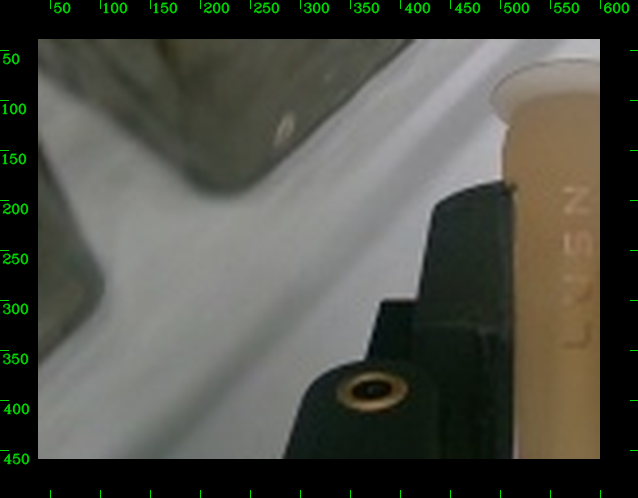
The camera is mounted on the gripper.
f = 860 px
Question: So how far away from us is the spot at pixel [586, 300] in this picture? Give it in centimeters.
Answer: 9.1 cm

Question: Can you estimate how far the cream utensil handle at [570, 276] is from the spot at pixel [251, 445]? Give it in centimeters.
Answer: 9.7 cm

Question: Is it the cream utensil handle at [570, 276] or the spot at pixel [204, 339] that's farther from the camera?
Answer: the spot at pixel [204, 339]

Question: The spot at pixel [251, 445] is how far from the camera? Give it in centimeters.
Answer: 17.3 cm

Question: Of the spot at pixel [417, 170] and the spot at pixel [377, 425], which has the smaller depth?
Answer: the spot at pixel [377, 425]

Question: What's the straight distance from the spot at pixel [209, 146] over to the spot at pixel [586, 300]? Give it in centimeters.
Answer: 10.8 cm

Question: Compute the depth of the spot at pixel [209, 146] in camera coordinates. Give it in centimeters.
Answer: 18.2 cm

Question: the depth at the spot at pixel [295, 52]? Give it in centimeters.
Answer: 17.5 cm

